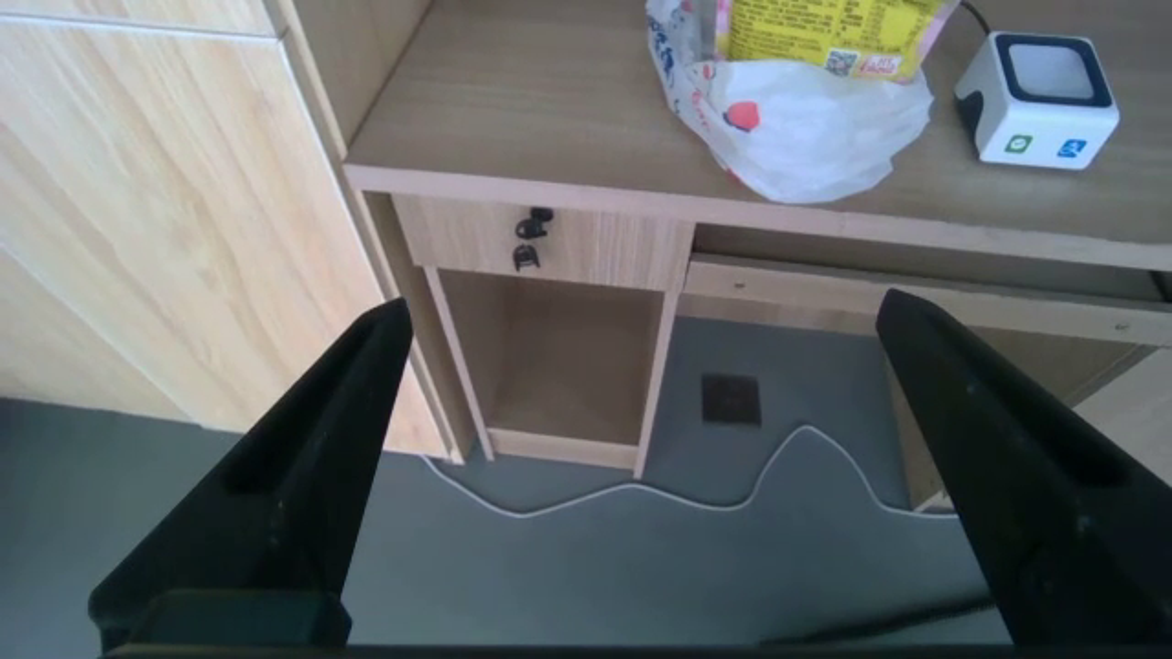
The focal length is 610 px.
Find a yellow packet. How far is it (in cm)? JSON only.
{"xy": [861, 37], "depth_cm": 45.2}
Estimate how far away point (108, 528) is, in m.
1.026
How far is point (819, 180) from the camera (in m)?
0.477
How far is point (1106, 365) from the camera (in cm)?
67.1
